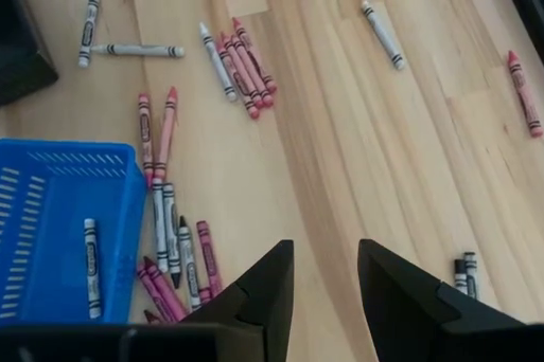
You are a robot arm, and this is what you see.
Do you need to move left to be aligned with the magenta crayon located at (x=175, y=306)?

Yes

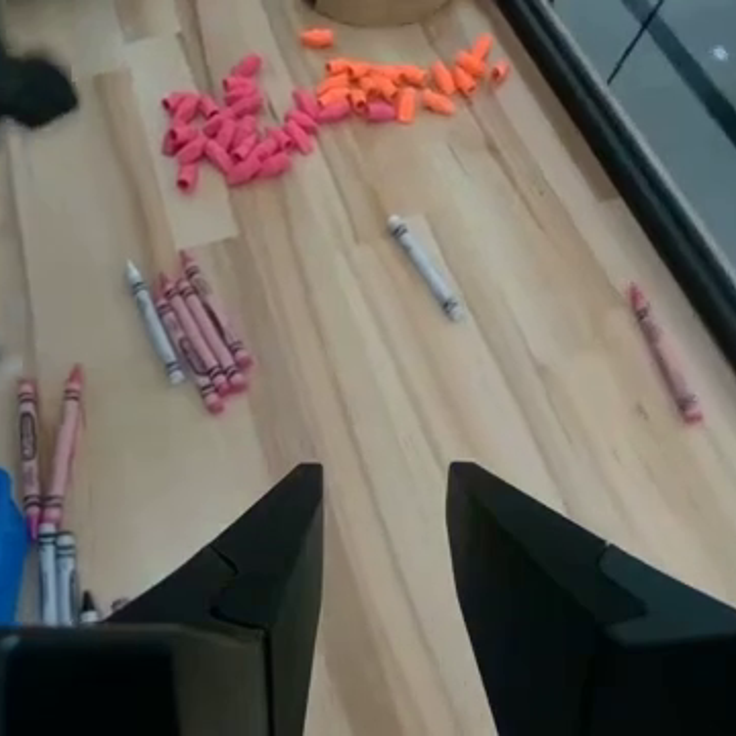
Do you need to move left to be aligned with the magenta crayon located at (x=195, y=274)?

Yes

